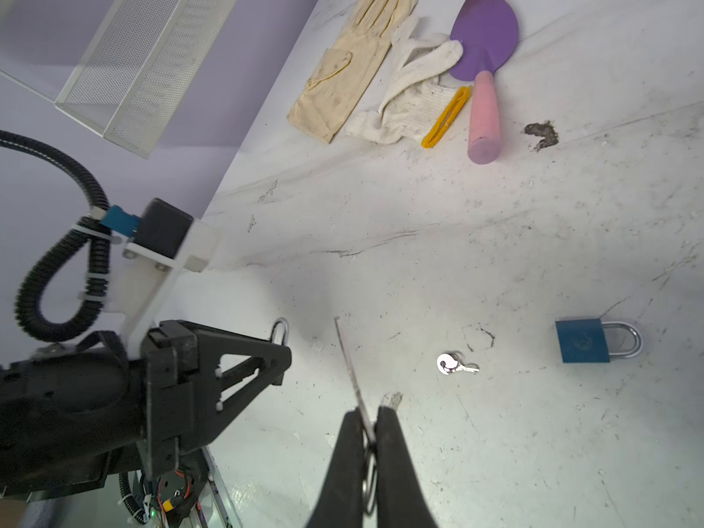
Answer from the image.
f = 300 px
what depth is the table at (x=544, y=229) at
Roughly 21.8 centimetres.
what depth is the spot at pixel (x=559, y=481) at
Roughly 17.4 centimetres.
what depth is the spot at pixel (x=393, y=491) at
Roughly 6.3 centimetres.
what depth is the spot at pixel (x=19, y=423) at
Roughly 15.1 centimetres.
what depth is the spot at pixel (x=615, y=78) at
Roughly 21.8 centimetres.
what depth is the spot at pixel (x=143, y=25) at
Roughly 45.6 centimetres.
